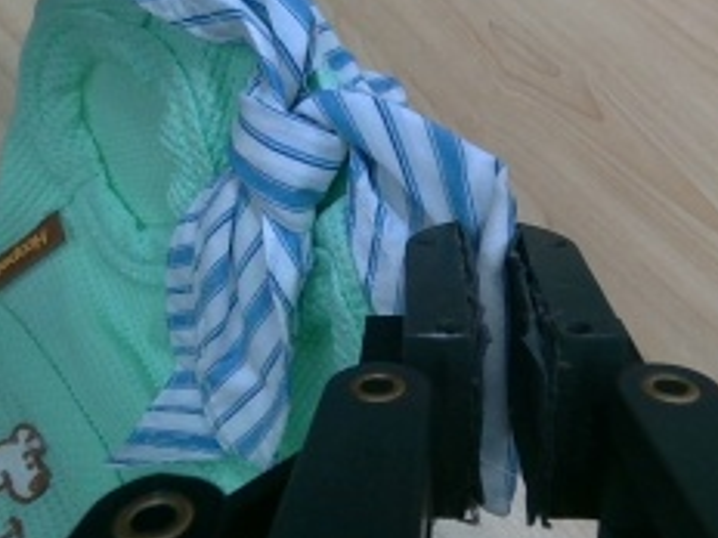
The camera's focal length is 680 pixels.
how far away is the spot at pixel <26, 23> from the camera in this shot
In inches, please. Number only. -> 10.2
The spot at pixel <69, 88> vs the spot at pixel <391, 264>, which is nearer the lens? -> spot at pixel <391, 264>
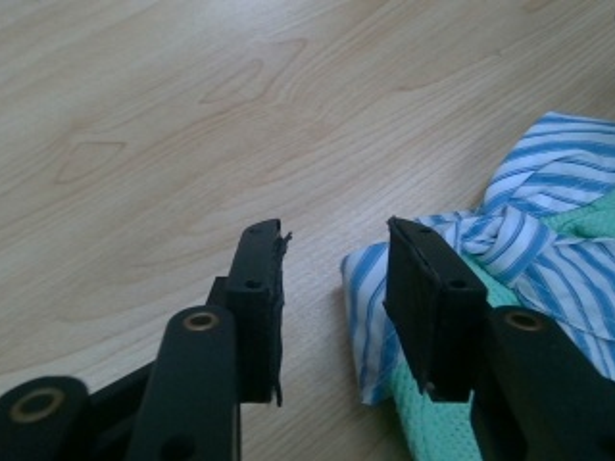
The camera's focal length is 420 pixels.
how far away is the spot at pixel <97, 79> from the camera in this shot
In inches, please. Number only. -> 7.3
The spot at pixel <529, 208> vs the spot at pixel <185, 24>, which is nearer the lens? -> spot at pixel <529, 208>
